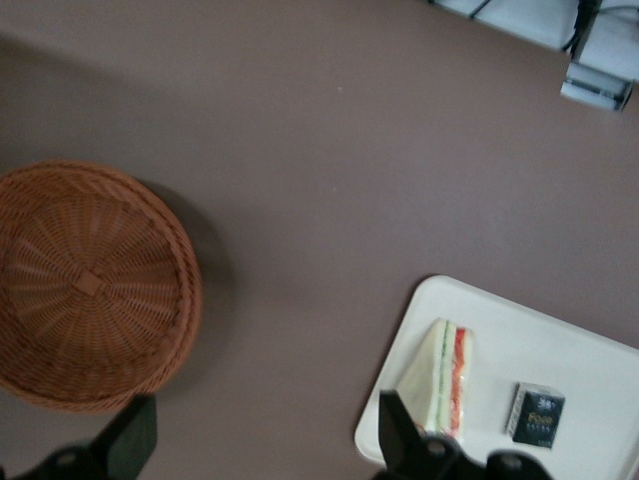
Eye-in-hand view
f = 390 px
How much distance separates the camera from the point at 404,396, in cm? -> The point at 404,396 sits about 48.7 cm away.
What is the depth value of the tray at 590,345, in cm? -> 50.5 cm, roughly.
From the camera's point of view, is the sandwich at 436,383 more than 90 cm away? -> no
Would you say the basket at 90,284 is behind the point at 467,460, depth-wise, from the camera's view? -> yes
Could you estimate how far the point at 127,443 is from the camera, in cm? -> Looks like 11.8 cm.
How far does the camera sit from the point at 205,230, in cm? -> I'd say 48.3 cm.
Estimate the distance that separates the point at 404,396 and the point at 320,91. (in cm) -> About 39.2 cm, straight-line.
